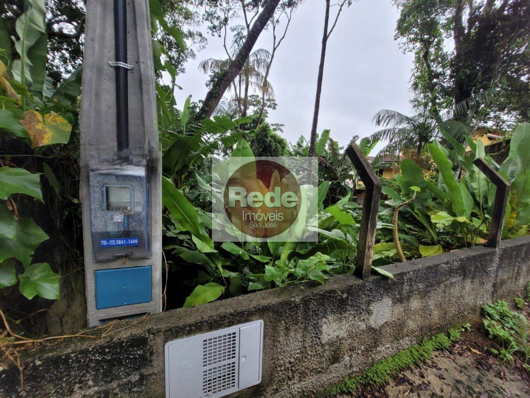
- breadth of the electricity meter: 23.0 cm
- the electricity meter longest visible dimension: 34.1 cm
